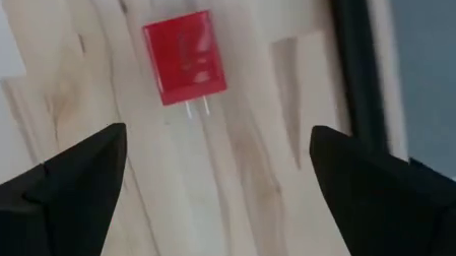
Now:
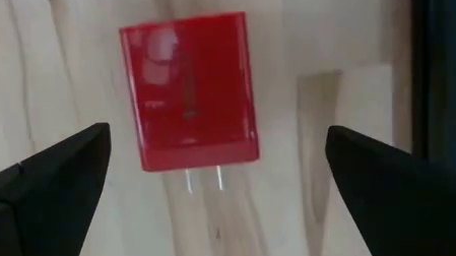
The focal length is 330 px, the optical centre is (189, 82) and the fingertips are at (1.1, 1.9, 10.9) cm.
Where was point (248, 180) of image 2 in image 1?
[249, 107]
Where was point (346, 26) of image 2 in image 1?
[290, 12]
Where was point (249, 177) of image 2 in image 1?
[249, 105]
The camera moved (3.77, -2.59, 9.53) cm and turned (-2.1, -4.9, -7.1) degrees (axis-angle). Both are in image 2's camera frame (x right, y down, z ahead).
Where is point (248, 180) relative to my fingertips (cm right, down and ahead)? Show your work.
Match in image 1: (249, 107)
Lens distortion: small
Corrected for the turn = (249, 107) rotated by (2.1, 4.9, 7.1) degrees = (276, 104)
Parallax in y = 104 - 180 = -76 px
Pixels from centre = 104 - 82 = 22 px
Depth = (focal length · move down - pixels from centre · move ahead) / parallax = (330 · (-2.59) - 22 · 9.53) / (-76) = (-854.7 - 209.66) / (-76) = -1064.36 / (-76) = 14.0 cm
Right of the camera = (x - centre x) · depth / focal length = (248 - 189) · 14.0 / 330 = 2.5 cm
Down from the camera = (y - centre y) · depth / focal length = (180 - 82) · 14.0 / 330 = 4.2 cm
Offset = (right, down, depth) - fingertips = (2.5, 4.2, 14.0) - (1.1, 1.9, 10.9) = (1.4, 2.3, 3.1) cm
Between the fingers? no
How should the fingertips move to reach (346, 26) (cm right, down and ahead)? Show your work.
Match in image 1: (290, 12)
Lens distortion: small, but there's too little parallax to triangulate reliably
Depth by eye ≈ 12.8 cm
Right of the camera = (x - centre x) · depth / focal length = (346 - 189) · 12.8 / 330 = 6.1 cm
Down from the camera = (y - centre y) · depth / focal length = (26 - 82) · 12.8 / 330 = -2.2 cm
Offset = (right, down, depth) - fingertips = (6.1, -2.2, 12.8) - (1.1, 1.9, 10.9) = (5.0, -4.1, 1.9) cm
Between the fingers? no
